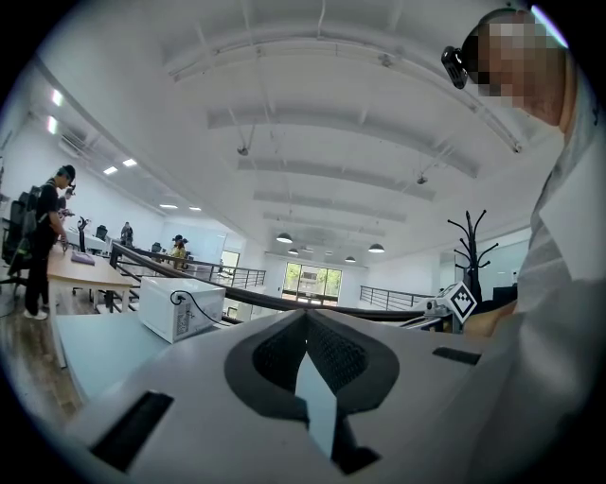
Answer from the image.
the spot at pixel [214, 319] camera depth: 2.3 feet
the spot at pixel [241, 198] distance from viewpoint: 14.2 feet
measured distance the spot at pixel [377, 248] to the spot at pixel [214, 319]: 15.1 feet
the spot at pixel [326, 142] depth: 8.3 feet
the spot at pixel [192, 284] observed depth: 2.3 feet
the spot at pixel [370, 224] range from camera: 17.1 feet
more distant: the spot at pixel [377, 248] or the spot at pixel [271, 161]: the spot at pixel [377, 248]
